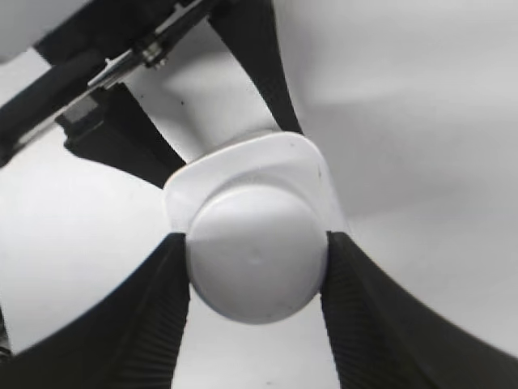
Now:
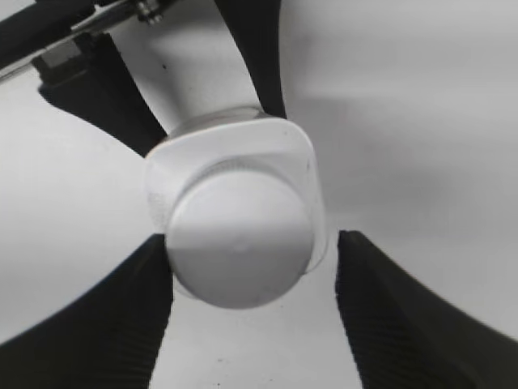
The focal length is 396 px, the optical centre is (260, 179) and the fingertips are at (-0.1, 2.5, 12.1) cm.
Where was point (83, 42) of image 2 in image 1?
[99, 95]
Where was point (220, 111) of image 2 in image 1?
[238, 136]
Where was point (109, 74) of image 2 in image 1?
[127, 120]
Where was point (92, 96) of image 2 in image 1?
[112, 143]
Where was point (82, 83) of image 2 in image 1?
[101, 133]
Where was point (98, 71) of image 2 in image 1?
[113, 120]
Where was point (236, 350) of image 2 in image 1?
[282, 372]
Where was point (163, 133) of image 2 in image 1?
[183, 165]
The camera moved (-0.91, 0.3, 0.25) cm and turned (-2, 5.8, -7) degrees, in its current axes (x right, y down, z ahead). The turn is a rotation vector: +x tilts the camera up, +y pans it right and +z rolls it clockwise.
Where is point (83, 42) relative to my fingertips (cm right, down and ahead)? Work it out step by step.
In image 1: (99, 95)
Lens distortion: small
Without the rotation = (99, 95) rotated by (2, -5.8, 7) degrees = (62, 53)
Shift in x = 62 - 83 = -21 px
Pixels from centre = 62 - 260 = -198 px
Depth = (focal length * move right - pixels from centre * move ahead) / shift = (396 * (-0.91) - (-198) * 0.25) / (-21) = (-360.36 - (-49.5)) / (-21) = -310.86 / (-21) = 14.8 cm
Right of the camera = (x - centre x) * depth / focal length = (83 - 260) * 14.8 / 396 = -6.6 cm
Down from the camera = (y - centre y) * depth / focal length = (42 - 179) * 14.8 / 396 = -5.1 cm
From the fingertips = (right, down, depth) - fingertips = (-6.6, -5.1, 14.8) - (-0.1, 2.5, 12.1) = (-6.5, -7.6, 2.7) cm
Would closing now pinch that exact spot? no
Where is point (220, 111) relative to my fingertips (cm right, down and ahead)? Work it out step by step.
In image 1: (238, 136)
Lens distortion: small
Without the rotation = (238, 136) rotated by (2, -5.8, 7) degrees = (204, 117)
Shift in x = 204 - 220 = -16 px
Pixels from centre = 204 - 260 = -56 px
Depth = (focal length * move right - pixels from centre * move ahead) / shift = (396 * (-0.91) - (-56) * 0.25) / (-16) = (-360.36 - (-14)) / (-16) = -346.36 / (-16) = 21.6 cm
Right of the camera = (x - centre x) * depth / focal length = (220 - 260) * 21.6 / 396 = -2.2 cm
Down from the camera = (y - centre y) * depth / focal length = (111 - 179) * 21.6 / 396 = -3.7 cm
From the fingertips = (right, down, depth) - fingertips = (-2.2, -3.7, 21.6) - (-0.1, 2.5, 12.1) = (-2.1, -6.2, 9.5) cm
Would closing now pinch that exact spot? no
